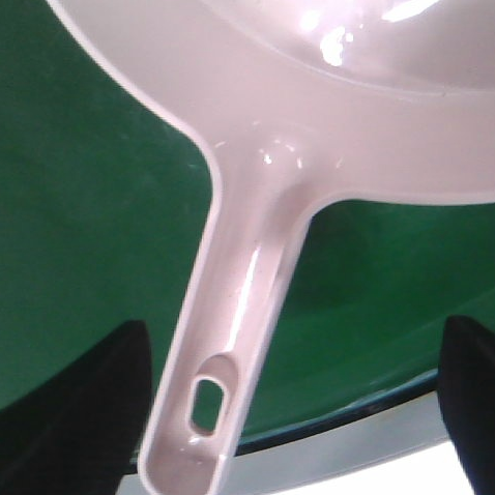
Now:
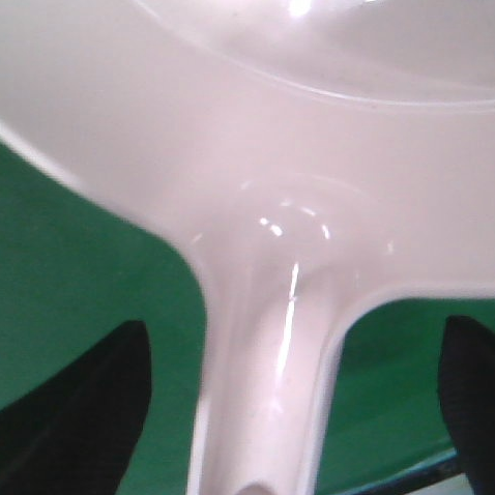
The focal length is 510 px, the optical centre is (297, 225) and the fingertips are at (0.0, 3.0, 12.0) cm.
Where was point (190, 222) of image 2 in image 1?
[215, 134]
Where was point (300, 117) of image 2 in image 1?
[299, 85]
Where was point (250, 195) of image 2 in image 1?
[256, 130]
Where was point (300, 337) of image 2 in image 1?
[272, 236]
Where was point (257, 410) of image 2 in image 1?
[233, 292]
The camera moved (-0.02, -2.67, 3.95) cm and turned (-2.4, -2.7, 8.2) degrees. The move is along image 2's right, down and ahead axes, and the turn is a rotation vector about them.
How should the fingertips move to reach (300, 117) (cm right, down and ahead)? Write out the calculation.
Match in image 1: (299, 85)
Lens distortion: small
Corrected for the turn = (299, 85) rotated by (2.4, 2.7, -8.2) degrees = (301, 61)
Shift in y = 61 - 117 = -56 px
Pixels from centre = 61 - 225 = -164 px
Depth = (focal length * move down - pixels from centre * move ahead) / shift = (510 * (-2.67) - (-164) * 3.95) / (-56) = (-1361.7 - (-647.8)) / (-56) = -713.9 / (-56) = 12.7 cm
Right of the camera = (x - centre x) * depth / focal length = (300 - 297) * 12.7 / 510 = 0.1 cm
Down from the camera = (y - centre y) * depth / focal length = (117 - 225) * 12.7 / 510 = -2.7 cm
Offset = (right, down, depth) - fingertips = (0.1, -2.7, 12.7) - (0.0, 3.0, 12.0) = (0.1, -5.7, 0.7) cm
Is that point where the fingertips would close? no
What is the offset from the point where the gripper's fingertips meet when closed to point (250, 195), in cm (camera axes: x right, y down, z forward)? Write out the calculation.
Match in image 1: (256, 130)
Lens distortion: small
Corrected for the turn = (256, 130) rotated by (2.4, 2.7, -8.2) degrees = (265, 113)
Shift in y = 113 - 195 = -82 px
Pixels from centre = 113 - 225 = -112 px
Depth = (focal length * move down - pixels from centre * move ahead) / shift = (510 * (-2.67) - (-112) * 3.95) / (-82) = (-1361.7 - (-442.4)) / (-82) = -919.3 / (-82) = 11.2 cm
Right of the camera = (x - centre x) * depth / focal length = (250 - 297) * 11.2 / 510 = -1.0 cm
Down from the camera = (y - centre y) * depth / focal length = (195 - 225) * 11.2 / 510 = -0.7 cm
Offset = (right, down, depth) - fingertips = (-1.0, -0.7, 11.2) - (0.0, 3.0, 12.0) = (-1.0, -3.7, -0.8) cm
Is that point where the fingertips would close? no
